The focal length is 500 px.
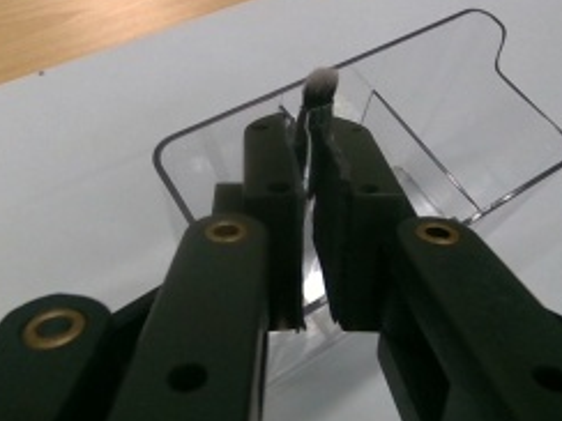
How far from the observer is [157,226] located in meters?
0.236

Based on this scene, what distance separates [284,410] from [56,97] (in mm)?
198

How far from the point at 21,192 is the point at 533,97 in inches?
11.30

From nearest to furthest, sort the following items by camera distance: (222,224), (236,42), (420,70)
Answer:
(222,224)
(420,70)
(236,42)

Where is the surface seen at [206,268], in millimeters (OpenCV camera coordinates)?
(-11, 8, 72)

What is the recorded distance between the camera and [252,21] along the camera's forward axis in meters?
0.307

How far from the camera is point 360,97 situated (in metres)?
0.176

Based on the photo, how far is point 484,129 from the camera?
0.197 m

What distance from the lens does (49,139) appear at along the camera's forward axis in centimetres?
25.4

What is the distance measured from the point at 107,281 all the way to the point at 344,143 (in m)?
0.154

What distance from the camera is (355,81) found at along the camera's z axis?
0.167m

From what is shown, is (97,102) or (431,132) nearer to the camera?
(431,132)

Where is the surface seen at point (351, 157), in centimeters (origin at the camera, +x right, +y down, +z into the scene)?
(1.4, -1.1, 10.0)

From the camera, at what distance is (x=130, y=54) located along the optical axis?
0.286m

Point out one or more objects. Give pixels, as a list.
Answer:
- clear plastic organizer (526, 148)
- slim makeup brush (316, 90)

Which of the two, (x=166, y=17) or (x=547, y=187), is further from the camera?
(x=166, y=17)

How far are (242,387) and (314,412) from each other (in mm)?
164

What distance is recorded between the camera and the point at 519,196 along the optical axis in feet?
0.534
